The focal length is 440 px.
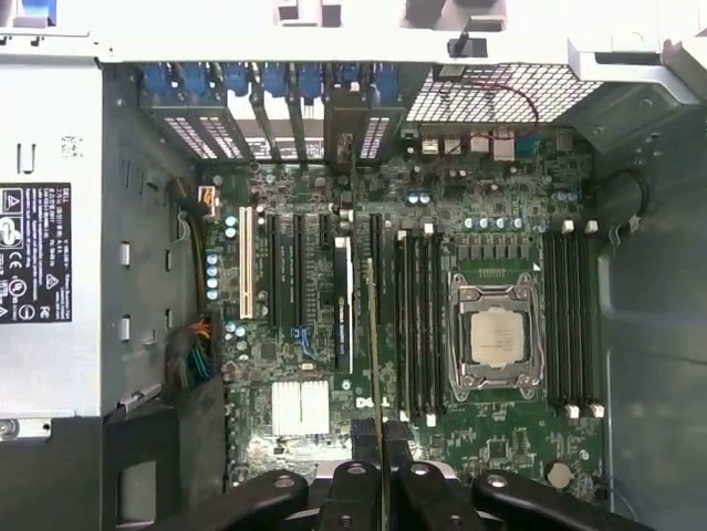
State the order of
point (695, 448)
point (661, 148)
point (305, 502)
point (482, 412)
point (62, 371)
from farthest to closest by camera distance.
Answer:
point (482, 412)
point (661, 148)
point (695, 448)
point (62, 371)
point (305, 502)

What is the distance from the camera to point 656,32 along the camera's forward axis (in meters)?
0.399

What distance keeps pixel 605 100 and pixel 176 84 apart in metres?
0.263

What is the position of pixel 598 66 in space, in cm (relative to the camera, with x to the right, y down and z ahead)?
(12.9, -10.5, 23.1)

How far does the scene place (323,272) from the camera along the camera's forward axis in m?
0.351

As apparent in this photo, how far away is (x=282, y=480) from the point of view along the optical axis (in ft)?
0.347

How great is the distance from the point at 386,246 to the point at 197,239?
0.485 ft

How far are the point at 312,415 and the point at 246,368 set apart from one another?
63mm

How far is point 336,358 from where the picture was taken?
1.154 feet

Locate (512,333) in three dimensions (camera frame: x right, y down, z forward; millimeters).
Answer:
(128, 55, 351)

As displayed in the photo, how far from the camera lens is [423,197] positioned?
35.2cm

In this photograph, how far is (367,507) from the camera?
0.094m

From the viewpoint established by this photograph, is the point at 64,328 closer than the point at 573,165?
Yes

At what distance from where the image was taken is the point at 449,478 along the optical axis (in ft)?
0.376

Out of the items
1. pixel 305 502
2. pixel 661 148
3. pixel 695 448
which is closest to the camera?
pixel 305 502

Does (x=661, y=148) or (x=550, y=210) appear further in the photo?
(x=550, y=210)

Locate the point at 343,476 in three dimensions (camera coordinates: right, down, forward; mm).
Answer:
(-3, 54, 111)

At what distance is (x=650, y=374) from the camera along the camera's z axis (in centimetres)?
31.0

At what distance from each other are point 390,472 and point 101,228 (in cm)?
16.8

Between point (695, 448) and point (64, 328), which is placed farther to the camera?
point (695, 448)

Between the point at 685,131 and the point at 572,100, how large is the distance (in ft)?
0.222

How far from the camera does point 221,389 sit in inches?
12.35

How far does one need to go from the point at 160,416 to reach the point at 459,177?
274 millimetres
